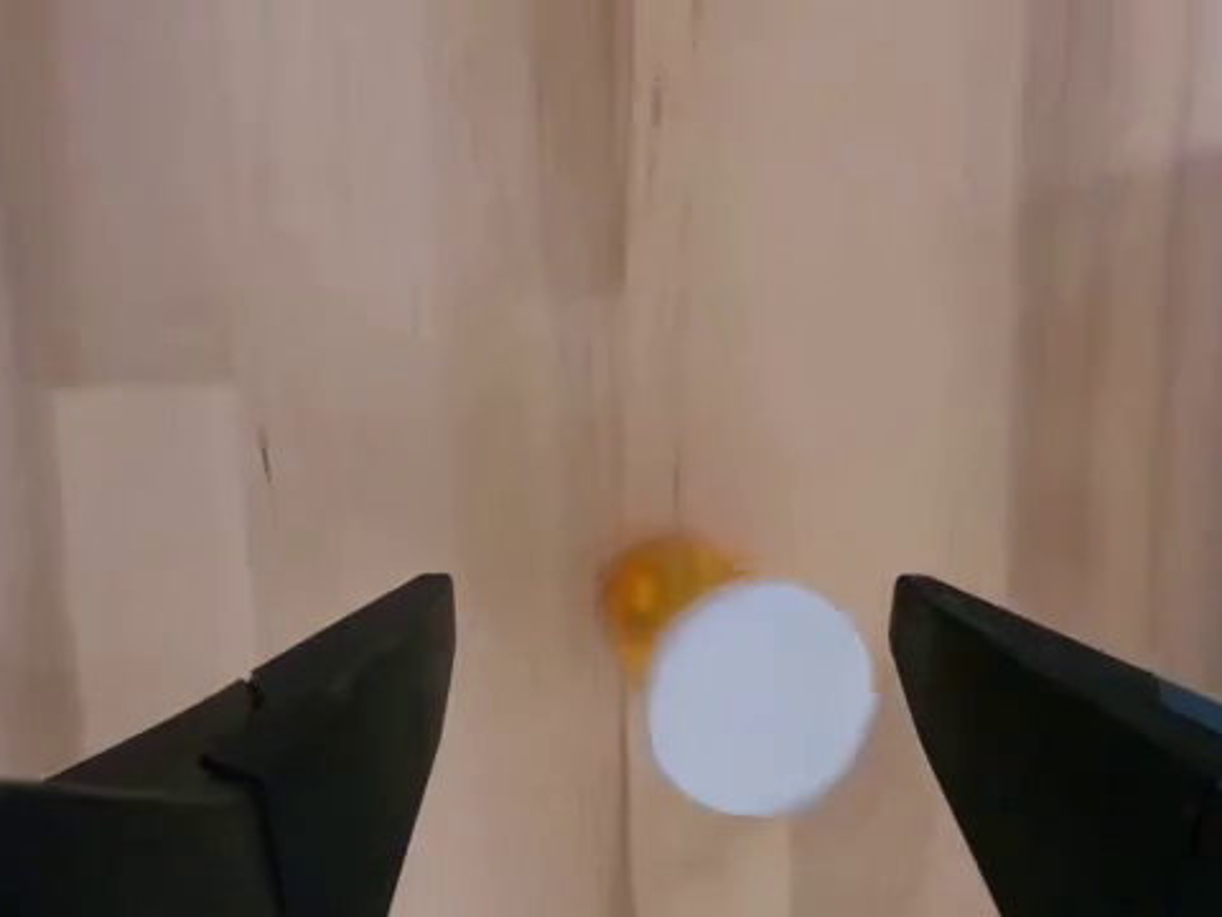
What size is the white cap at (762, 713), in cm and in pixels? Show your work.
Physical span ≈ 4.4 cm
Edge pixels: (762, 582), (762, 813)
Span in the image = 813 − 582 = 231 px
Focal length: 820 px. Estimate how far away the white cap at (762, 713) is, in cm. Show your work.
Depth = focal length × physical span / span in the image = 820 × 4.4 / 231 = 15.6 cm
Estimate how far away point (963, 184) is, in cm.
22.0
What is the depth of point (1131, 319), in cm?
23.4
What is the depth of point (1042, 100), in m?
0.22
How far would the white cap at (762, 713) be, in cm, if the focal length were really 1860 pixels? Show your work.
Depth = focal length × physical span / span in the image = 1860 × 4.4 / 231 = 35.4 cm
